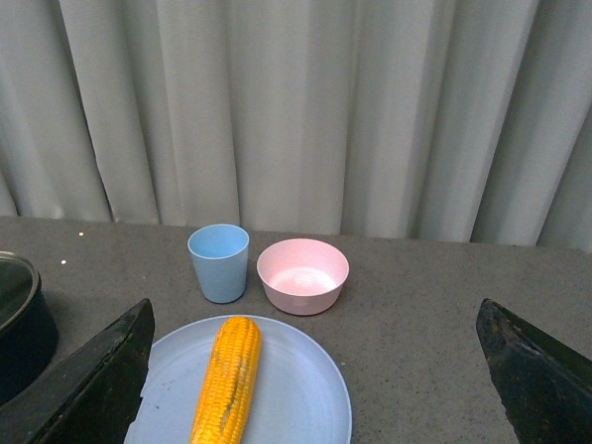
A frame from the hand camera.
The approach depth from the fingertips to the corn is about 14.2 centimetres.
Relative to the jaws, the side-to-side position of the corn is 5.2 centimetres to the left.
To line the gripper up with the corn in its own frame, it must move 23.7 centimetres down.
